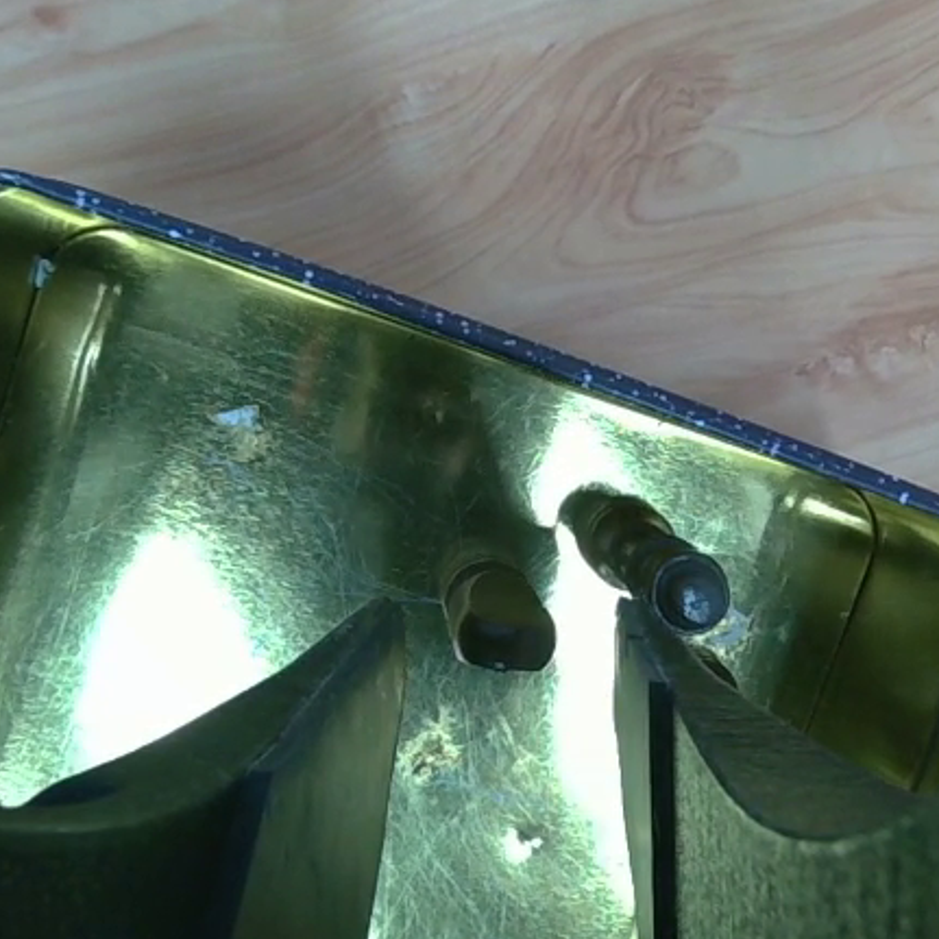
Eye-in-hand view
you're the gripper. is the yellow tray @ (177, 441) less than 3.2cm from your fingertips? no
